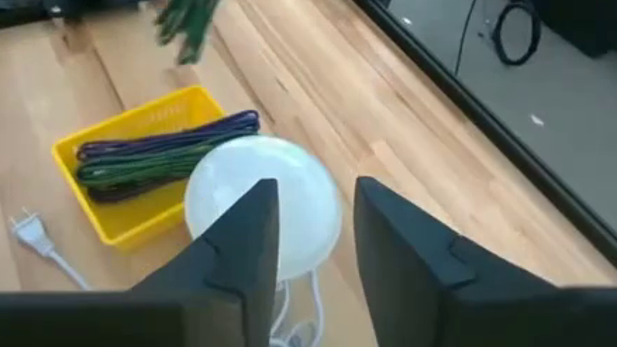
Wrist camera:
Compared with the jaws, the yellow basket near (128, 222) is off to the left.
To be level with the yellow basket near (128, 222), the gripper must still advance 10 inches.
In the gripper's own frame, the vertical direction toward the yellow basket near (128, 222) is down.
